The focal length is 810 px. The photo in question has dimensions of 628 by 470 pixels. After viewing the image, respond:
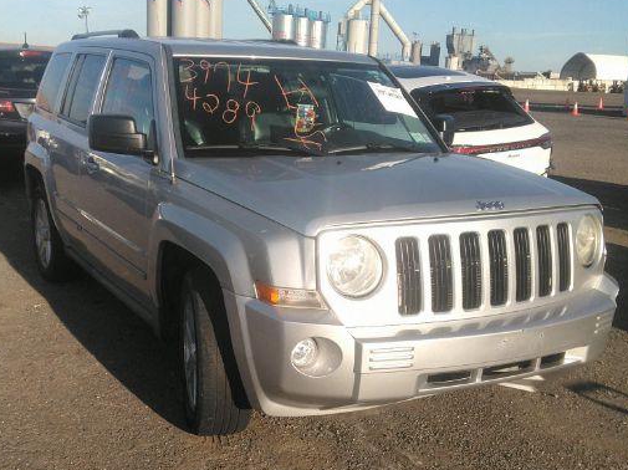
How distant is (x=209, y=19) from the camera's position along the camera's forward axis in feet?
177

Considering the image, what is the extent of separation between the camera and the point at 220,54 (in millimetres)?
4698

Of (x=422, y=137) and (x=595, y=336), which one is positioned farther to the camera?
(x=422, y=137)

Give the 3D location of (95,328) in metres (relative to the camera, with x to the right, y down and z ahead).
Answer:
(-1.53, 0.65, 5.62)

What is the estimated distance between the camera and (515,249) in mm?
3506

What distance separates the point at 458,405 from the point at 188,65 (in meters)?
2.40

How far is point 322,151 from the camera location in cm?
435

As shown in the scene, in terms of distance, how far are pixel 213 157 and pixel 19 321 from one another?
97.4 inches

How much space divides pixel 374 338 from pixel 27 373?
256cm

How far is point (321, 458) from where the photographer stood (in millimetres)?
3814

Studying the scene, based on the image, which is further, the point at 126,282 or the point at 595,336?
the point at 126,282

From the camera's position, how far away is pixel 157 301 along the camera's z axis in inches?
164

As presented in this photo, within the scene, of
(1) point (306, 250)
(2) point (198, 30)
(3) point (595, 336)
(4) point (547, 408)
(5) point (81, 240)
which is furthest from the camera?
(2) point (198, 30)

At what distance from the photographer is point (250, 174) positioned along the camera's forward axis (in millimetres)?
3772

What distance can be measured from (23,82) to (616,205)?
8298 mm

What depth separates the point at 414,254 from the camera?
129 inches

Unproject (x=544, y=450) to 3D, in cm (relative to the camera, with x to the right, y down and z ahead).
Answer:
(111, 104, 391)

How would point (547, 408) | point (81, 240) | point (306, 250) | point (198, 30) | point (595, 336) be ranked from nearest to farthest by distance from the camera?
point (306, 250), point (595, 336), point (547, 408), point (81, 240), point (198, 30)

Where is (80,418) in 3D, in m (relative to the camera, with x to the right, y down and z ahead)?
(-1.22, 0.95, 4.17)

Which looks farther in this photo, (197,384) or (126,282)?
(126,282)

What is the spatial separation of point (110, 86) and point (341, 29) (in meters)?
49.2

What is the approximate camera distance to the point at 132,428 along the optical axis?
13.3 ft

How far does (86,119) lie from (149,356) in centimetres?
166
